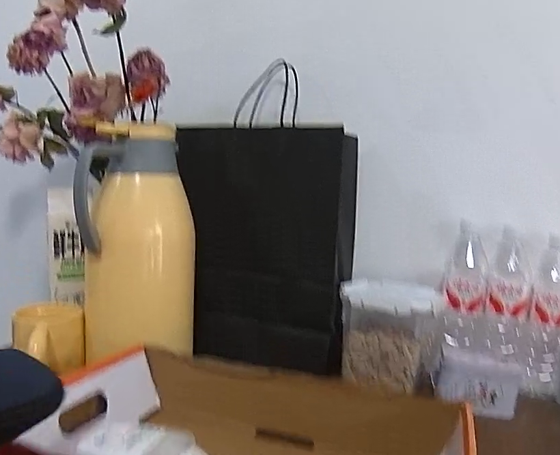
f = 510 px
### how far away is the food jar at (x=380, y=335) from the camera in this shot
No need to be exact.
60cm.

### Quick one: the box at (x=305, y=424) or the point at (x=117, y=35), which is farther out from the camera?
The point at (x=117, y=35).

### I'd like the distance from the camera to the point at (x=32, y=215). No need to be exact.
93cm.

### What is the distance between the camera and the point at (x=230, y=450)? No need to be exact.
43cm.

